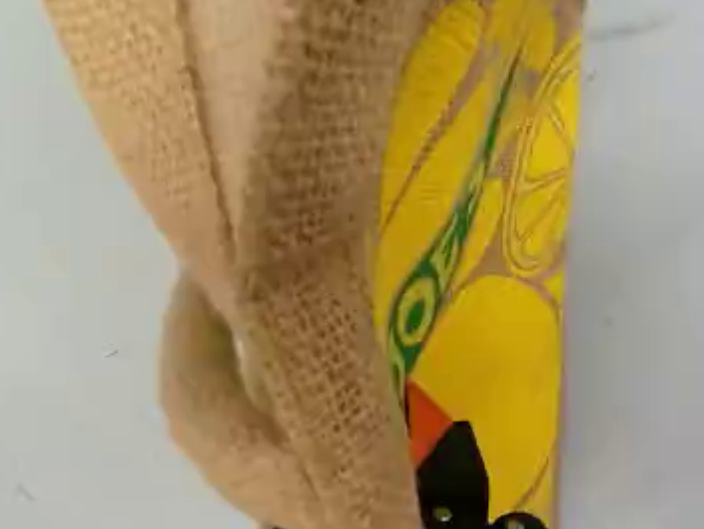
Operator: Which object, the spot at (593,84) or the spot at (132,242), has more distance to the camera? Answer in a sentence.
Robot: I think the spot at (132,242).
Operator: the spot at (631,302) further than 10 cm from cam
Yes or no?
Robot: yes
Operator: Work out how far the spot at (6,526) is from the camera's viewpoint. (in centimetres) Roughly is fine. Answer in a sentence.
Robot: It's roughly 43 cm from the lens.
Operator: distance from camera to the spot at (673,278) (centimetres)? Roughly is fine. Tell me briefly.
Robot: 32 cm or so.
